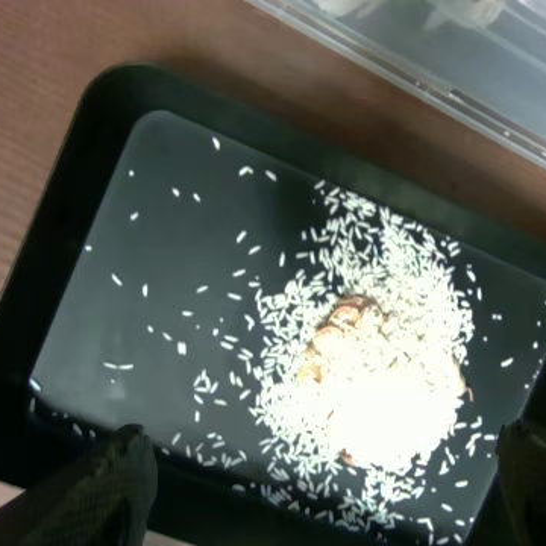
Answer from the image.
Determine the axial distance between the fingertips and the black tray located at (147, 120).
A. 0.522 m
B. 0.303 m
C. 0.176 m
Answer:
C
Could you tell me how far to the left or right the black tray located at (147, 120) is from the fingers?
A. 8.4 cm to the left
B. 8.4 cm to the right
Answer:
A
